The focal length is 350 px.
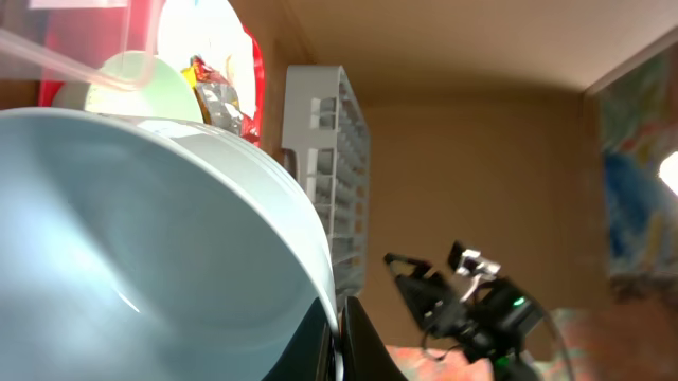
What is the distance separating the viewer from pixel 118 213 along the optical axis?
126mm

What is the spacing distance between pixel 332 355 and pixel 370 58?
2.814 ft

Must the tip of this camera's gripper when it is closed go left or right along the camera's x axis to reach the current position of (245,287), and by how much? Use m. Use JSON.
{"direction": "left", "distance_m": 0.039}

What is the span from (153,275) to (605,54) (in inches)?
40.27

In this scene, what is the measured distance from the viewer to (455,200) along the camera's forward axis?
1.038 m

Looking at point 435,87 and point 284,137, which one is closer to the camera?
point 284,137

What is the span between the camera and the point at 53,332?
0.115m

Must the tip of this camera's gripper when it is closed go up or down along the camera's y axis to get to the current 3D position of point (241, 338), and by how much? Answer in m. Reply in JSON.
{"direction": "down", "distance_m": 0.028}

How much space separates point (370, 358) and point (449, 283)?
1.465 ft

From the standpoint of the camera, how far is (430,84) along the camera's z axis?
0.961 metres

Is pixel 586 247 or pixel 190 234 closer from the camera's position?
pixel 190 234

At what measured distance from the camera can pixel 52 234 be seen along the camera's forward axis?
0.113 meters

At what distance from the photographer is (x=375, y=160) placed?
1096 millimetres

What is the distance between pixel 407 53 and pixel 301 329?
841 millimetres

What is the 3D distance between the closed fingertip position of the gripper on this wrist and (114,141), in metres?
0.081

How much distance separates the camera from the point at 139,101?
27.7 centimetres

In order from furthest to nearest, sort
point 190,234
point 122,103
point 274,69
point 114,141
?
point 274,69 > point 122,103 > point 190,234 > point 114,141

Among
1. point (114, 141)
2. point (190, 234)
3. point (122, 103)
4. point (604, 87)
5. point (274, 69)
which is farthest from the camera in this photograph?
point (604, 87)

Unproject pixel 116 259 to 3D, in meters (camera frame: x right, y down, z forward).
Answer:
(-0.087, 0.027, 0.133)

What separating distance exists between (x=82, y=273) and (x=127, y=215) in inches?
1.00

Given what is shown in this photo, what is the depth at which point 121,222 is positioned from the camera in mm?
129

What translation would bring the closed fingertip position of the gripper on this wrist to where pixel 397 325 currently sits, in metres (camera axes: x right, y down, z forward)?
(0.175, 0.365, 0.927)

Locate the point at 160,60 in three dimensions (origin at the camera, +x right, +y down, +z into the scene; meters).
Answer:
(-0.136, -0.100, 0.260)

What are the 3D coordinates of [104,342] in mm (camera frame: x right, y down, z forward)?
(-87, 56, 126)

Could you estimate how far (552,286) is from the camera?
38.16 inches

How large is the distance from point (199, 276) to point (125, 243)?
32 millimetres

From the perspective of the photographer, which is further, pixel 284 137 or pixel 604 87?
pixel 604 87
